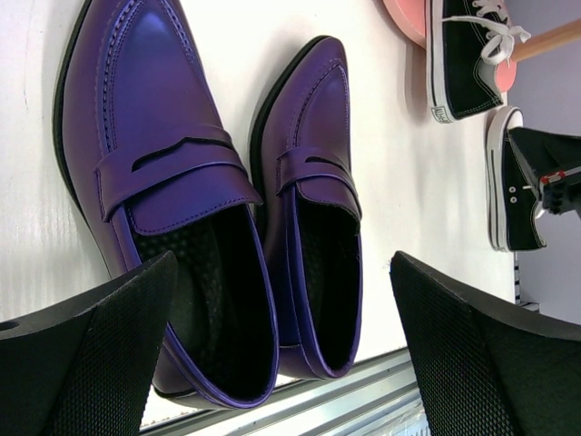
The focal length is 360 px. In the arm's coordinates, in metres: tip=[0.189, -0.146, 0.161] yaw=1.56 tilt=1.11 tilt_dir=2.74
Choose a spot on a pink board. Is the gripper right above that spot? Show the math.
Pink board: pixel (408, 13)
Where the gripper would land: (162, 259)
Gap right in the image ≈ 0.281 m
Gap up in the image ≈ 0.304 m
Image right, in the arm's axes = (cos(yaw), sin(yaw)) = (cos(1.56), sin(1.56)) = (0.011, 1.000)
Image up, in the arm's axes = (-sin(yaw), cos(yaw)) = (-1.000, 0.011)
Move = gap right · image right + gap up · image up = 0.281 · (0.011, 1.000) + 0.304 · (-1.000, 0.011) = (-0.301, 0.284) m
Target = tip + move = (0.189, -0.146) + (-0.301, 0.284) = (-0.112, 0.138) m
Distance to move = √((-0.301)² + 0.284²) = 0.414 m
Lined up (within 0.02 m)? 0.414 ≥ 0.02, so no
